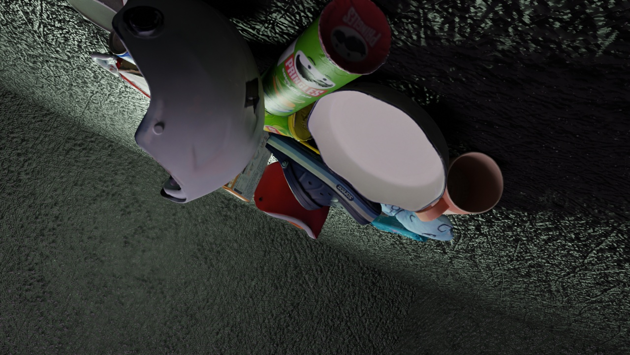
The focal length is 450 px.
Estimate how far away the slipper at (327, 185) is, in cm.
77.0
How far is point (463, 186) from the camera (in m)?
0.60
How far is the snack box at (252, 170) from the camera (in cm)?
92.2
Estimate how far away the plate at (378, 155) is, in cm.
59.5
